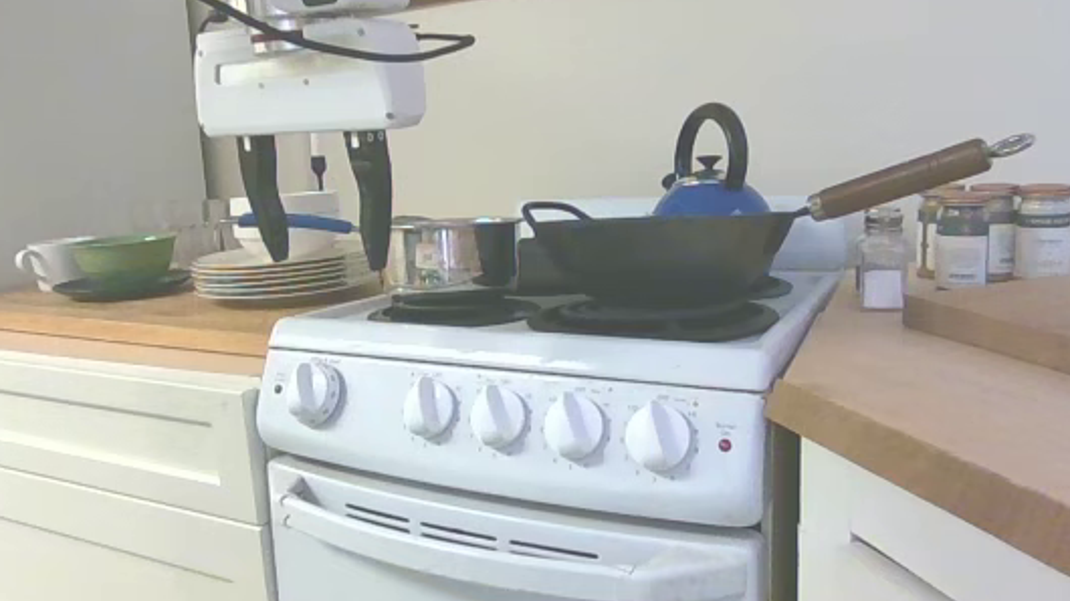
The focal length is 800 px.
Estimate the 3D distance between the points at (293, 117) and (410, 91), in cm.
9.6
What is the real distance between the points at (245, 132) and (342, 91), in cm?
10.6
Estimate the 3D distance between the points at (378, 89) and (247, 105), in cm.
12.7
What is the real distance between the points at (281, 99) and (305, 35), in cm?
5.8
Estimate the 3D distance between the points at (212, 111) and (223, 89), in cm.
2.2
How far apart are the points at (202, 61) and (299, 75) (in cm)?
9.9
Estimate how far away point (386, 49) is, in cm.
51.9
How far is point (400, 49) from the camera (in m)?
0.531
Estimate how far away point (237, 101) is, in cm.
59.7
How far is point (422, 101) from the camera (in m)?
0.548
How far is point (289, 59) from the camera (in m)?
0.565
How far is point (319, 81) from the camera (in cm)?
55.2
